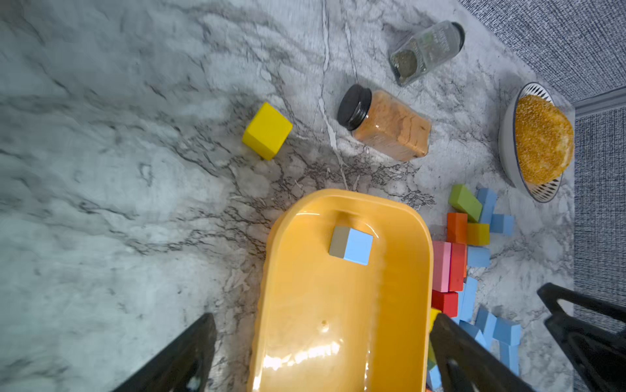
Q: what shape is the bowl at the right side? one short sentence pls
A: The bowl is round.
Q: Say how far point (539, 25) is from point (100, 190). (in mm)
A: 701 mm
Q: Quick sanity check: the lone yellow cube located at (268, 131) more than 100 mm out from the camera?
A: yep
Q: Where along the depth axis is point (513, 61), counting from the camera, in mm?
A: 431 mm
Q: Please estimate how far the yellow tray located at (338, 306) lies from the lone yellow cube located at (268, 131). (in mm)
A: 178 mm
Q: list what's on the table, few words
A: bin, colored blocks, two jars, bowl
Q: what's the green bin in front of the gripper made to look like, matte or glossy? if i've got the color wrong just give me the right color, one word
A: Yellow
